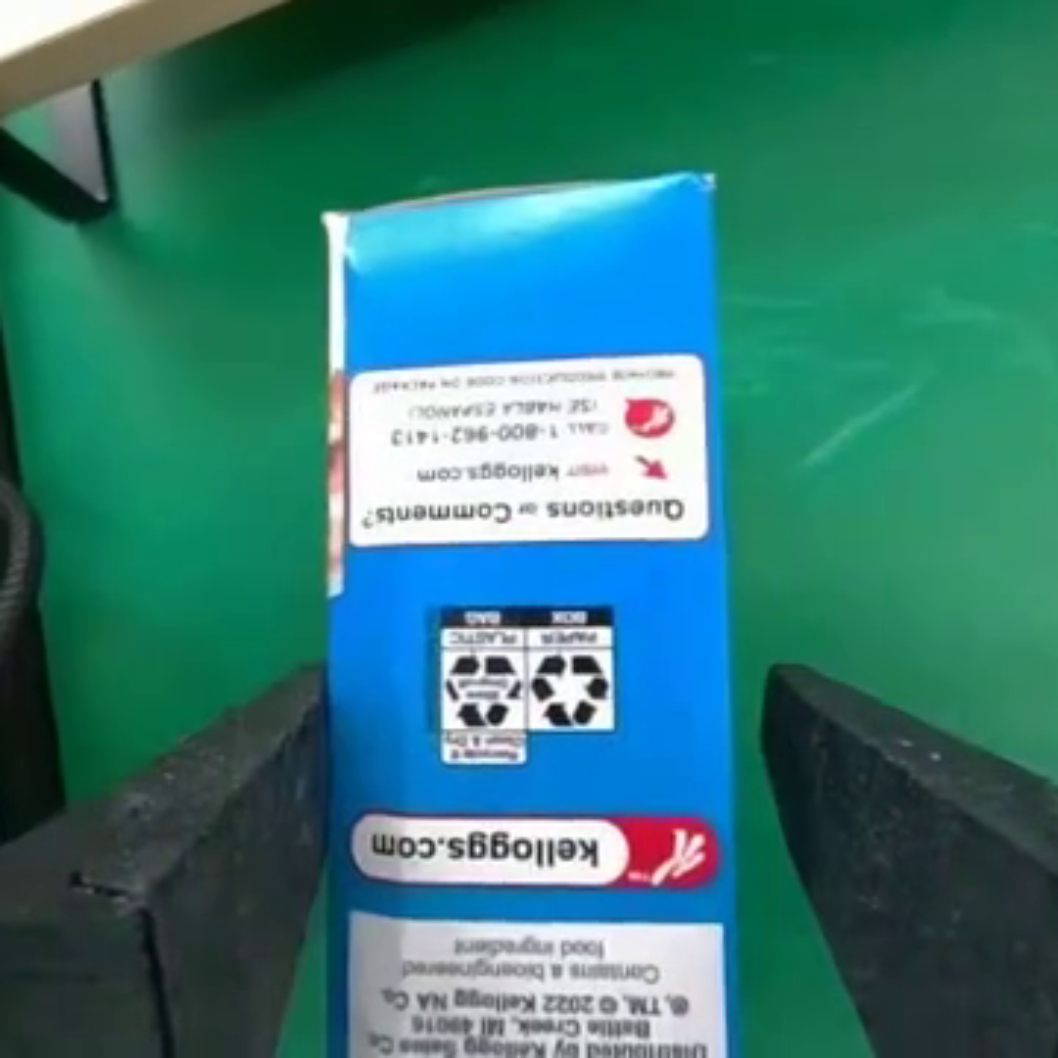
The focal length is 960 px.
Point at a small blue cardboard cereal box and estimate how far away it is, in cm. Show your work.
Pixel: (527, 512)
Edges: (332, 617), (728, 615)
Apparent span = sqrt((728 - 332)**2 + (617 - 615)**2) = 396 px
Real span ~ 3.7 cm
Distance from the camera = focal length * real span / apparent span = 960 * 3.7 / 396 = 9.0 cm
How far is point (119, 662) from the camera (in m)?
0.181
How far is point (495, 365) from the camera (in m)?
0.092
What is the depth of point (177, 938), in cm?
6.3
